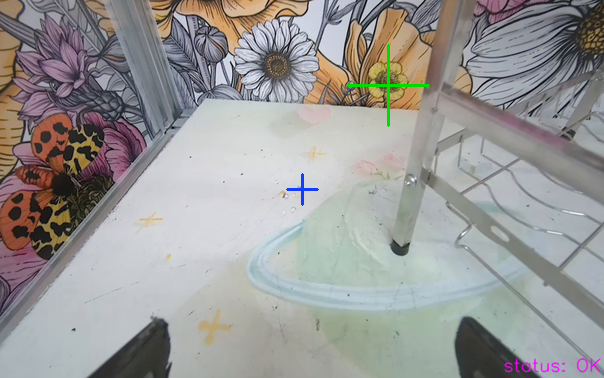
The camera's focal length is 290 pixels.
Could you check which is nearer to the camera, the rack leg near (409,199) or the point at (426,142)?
the point at (426,142)
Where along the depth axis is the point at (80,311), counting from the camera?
0.244m
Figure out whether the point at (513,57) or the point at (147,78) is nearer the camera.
the point at (513,57)
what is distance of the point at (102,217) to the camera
0.329m
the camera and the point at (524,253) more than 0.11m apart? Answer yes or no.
yes
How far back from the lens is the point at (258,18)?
0.396m
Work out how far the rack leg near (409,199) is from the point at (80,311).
0.272m
